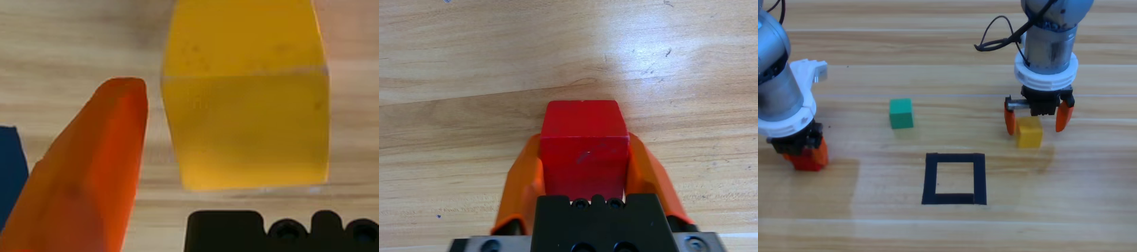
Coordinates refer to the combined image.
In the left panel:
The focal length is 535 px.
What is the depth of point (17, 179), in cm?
19.3
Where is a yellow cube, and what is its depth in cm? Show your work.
Position in the image: (246, 88)
Opposite edges: (162, 93), (328, 85)
Span in the image = sqrt((328 - 162)**2 + (93 - 85)**2) = 166 px
Actual span ~ 3.8 cm
Distance = focal length * actual span / span in the image = 535 * 3.8 / 166 = 12.2 cm
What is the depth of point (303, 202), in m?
0.207
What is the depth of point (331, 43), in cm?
16.5
